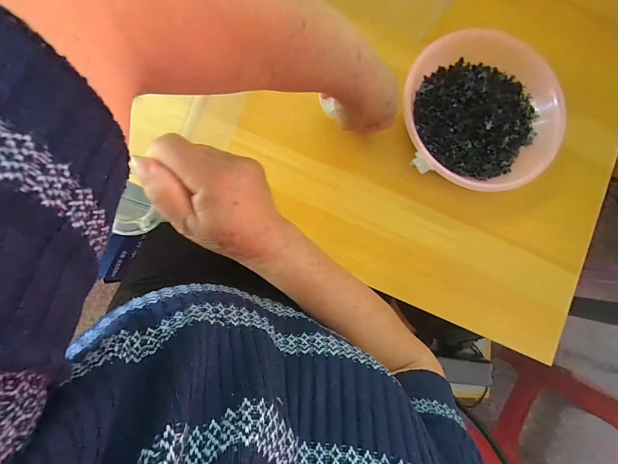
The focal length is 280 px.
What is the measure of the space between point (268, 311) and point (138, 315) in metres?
0.089

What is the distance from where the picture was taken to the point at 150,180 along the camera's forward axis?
17.1cm

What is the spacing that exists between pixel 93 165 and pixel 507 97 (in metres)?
0.426

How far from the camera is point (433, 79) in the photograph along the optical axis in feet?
1.124

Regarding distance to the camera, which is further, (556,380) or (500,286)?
(556,380)

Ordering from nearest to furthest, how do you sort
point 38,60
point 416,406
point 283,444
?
point 38,60 < point 283,444 < point 416,406

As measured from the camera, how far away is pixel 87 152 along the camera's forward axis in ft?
0.256

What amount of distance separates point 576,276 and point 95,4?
501mm

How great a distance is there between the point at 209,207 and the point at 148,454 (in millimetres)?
122

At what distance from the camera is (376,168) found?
34.8cm

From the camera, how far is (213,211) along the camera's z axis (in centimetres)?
17.8

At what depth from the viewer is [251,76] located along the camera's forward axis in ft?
0.482

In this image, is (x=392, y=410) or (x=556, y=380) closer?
(x=392, y=410)

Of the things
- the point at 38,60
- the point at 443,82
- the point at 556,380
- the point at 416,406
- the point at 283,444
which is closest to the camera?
the point at 38,60

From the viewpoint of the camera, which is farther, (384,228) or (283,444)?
(384,228)

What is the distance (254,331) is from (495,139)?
1.162ft

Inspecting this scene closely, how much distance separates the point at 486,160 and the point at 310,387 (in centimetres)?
32.6

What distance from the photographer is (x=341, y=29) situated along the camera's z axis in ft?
0.581

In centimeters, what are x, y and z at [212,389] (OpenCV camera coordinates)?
(-4.7, 7.6, 13.6)

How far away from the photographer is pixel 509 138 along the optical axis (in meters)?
0.344

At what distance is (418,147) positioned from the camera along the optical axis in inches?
12.71

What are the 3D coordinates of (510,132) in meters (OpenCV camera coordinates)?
(0.246, -0.121, 0.343)

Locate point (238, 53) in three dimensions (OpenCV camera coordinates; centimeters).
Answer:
(-3.3, -8.2, 13.0)
